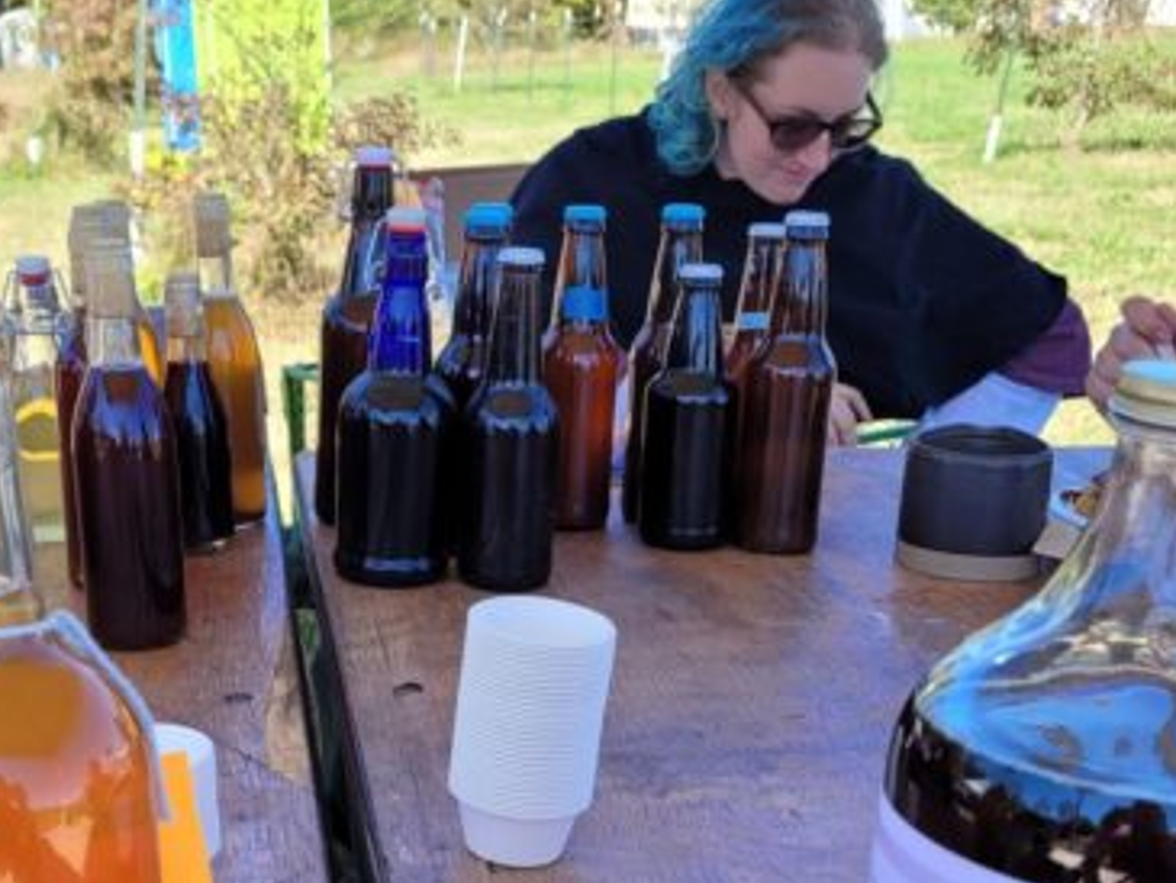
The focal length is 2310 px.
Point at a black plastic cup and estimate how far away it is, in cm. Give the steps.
Pixel: (974, 501)
Opposite edges: (935, 575), (1013, 430)
Apparent size = √((1013 - 935)² + (575 - 430)²) = 165 px
Physical size ≈ 9.1 cm
Distance = focal length × physical size / apparent size = 2310 × 9.1 / 165 = 127.4 cm
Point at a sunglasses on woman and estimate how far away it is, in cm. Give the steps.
Pixel: (819, 127)
Opposite edges: (745, 104), (881, 127)
Apparent size = √((881 - 745)² + (127 - 104)²) = 138 px
Physical size ≈ 11.9 cm
Distance = focal length × physical size / apparent size = 2310 × 11.9 / 138 = 199.2 cm
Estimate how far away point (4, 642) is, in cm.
56.3
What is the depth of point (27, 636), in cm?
56.3
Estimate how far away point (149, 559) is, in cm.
116.9
